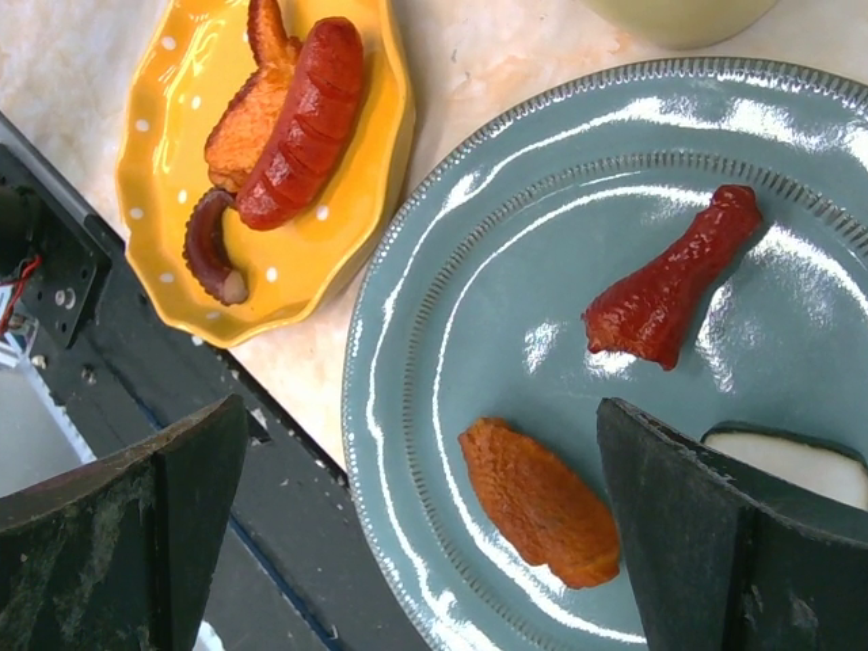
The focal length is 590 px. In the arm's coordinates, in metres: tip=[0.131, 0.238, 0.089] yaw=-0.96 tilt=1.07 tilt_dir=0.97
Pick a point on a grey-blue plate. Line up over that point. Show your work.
Grey-blue plate: pixel (848, 345)
Where the gripper would land: (531, 403)
Error right in the picture ~ 0.095 m
Error up in the picture ~ 0.018 m
Picture right, in the arm's axes = (cos(yaw), sin(yaw)) = (cos(-0.96), sin(-0.96)) = (0.574, -0.819)
Picture up, in the arm's axes = (-sin(yaw), cos(yaw)) = (0.819, 0.574)
Move = error right * picture right + error up * picture up = 0.095 * (0.574, -0.819) + 0.018 * (0.819, 0.574) = (0.069, -0.067) m
Goal = tip + move = (0.131, 0.238) + (0.069, -0.067) = (0.200, 0.171) m
Distance to move = sqrt(0.069**2 + (-0.067)**2) = 0.096 m
Already lined up (within 0.02 m)? 0.096 >= 0.02, so no
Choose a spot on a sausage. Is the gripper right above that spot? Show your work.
Sausage: pixel (301, 155)
Where the gripper would land: (531, 403)
Error right in the picture ~ -0.088 m
Error up in the picture ~ 0.101 m
Picture right, in the arm's axes = (cos(yaw), sin(yaw)) = (cos(-0.96), sin(-0.96)) = (0.574, -0.819)
Picture up, in the arm's axes = (-sin(yaw), cos(yaw)) = (0.819, 0.574)
Move = error right * picture right + error up * picture up = -0.088 * (0.574, -0.819) + 0.101 * (0.819, 0.574) = (0.032, 0.130) m
Goal = tip + move = (0.131, 0.238) + (0.032, 0.130) = (0.163, 0.368) m
Distance to move = sqrt(0.032**2 + 0.130**2) = 0.134 m
Lined up (within 0.02 m)? 0.134 >= 0.02, so no
